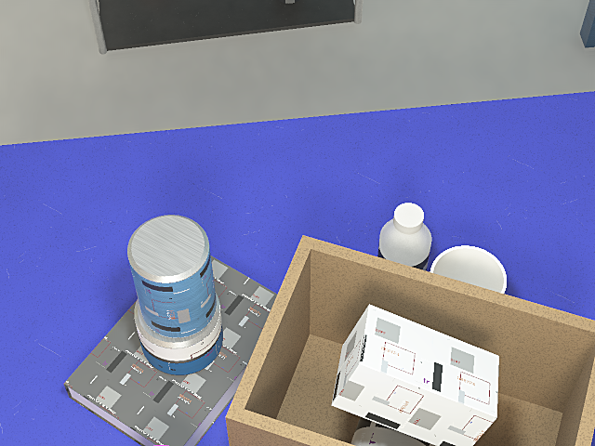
Distance from camera: which is greater, the spot at (419, 178) or the can at (173, 275)? the spot at (419, 178)
Distance from camera: which is greater, the spot at (401, 235) or the box at (416, 380)? the spot at (401, 235)
Distance from camera: which is greater, the spot at (223, 377) or the spot at (384, 202)? the spot at (384, 202)
Distance from camera: which is greater, the spot at (264, 384) or the spot at (274, 109)? the spot at (274, 109)
What's the distance to the spot at (466, 248) from the camera position? Round it. 109 centimeters
